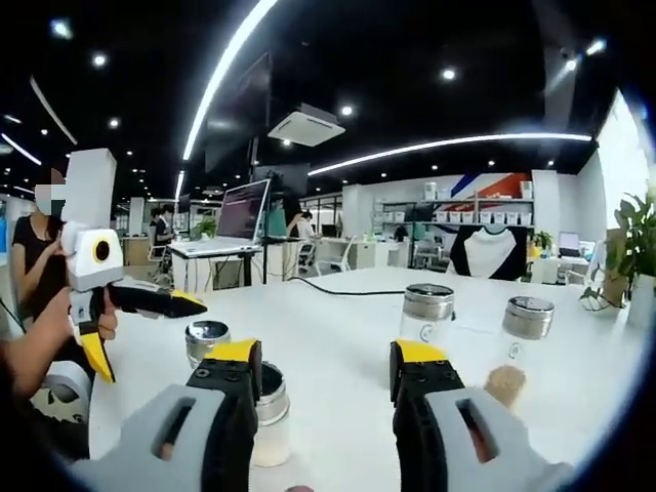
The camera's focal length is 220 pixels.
I want to know how far point (352, 185) is from point (424, 250). Answer in mm. 2595mm.
Report the depth value at point (352, 185). Answer in mm. 5522mm.
What is the distance between the camera and point (234, 253) (mm)? 654mm.
Check which of point (196, 108) and point (252, 74) is farther from the camera. Point (196, 108).
Length of the straight line joining point (196, 108) and point (244, 347) (mm)? 3856mm.
is the camera less than 300mm away from point (261, 101) Nope.
Compute the depth of point (244, 347) in camera coordinates. Answer in mm. 91mm.
